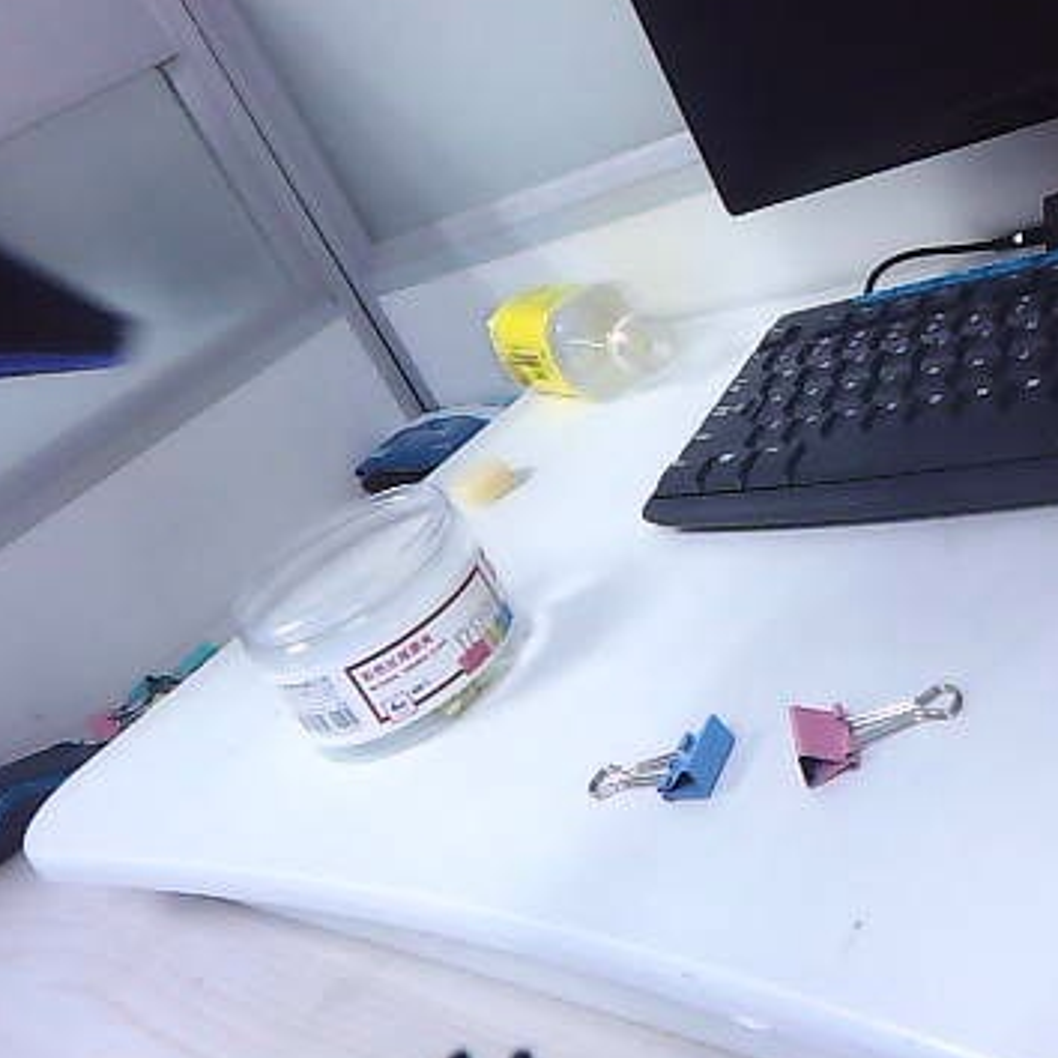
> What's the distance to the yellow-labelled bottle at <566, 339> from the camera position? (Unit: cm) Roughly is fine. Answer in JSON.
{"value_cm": 74}
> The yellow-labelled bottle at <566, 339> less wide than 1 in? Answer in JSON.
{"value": false}
